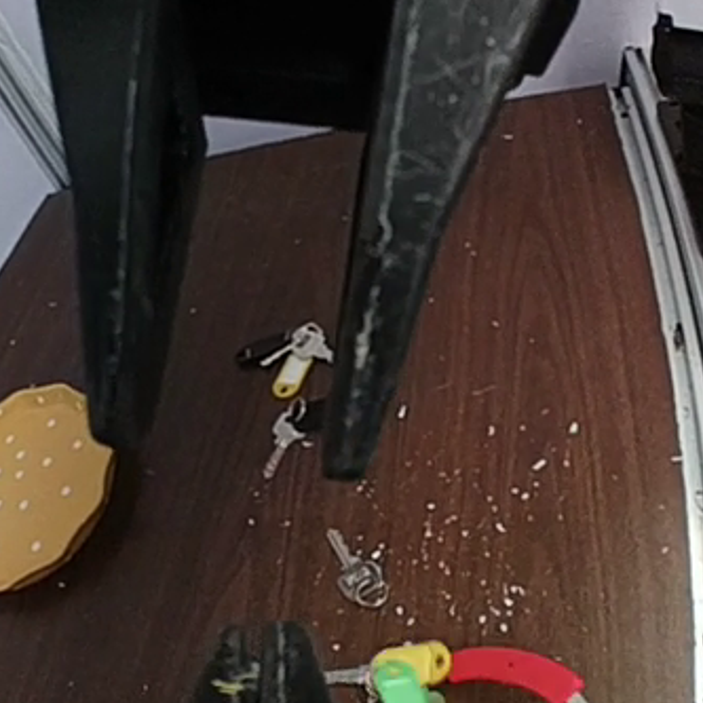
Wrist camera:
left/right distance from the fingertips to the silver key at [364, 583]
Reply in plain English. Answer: Looks like 60mm to the right.
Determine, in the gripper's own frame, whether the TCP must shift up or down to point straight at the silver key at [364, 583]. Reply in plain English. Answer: Shift down.
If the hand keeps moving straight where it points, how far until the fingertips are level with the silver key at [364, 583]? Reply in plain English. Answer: Looks like 219mm.
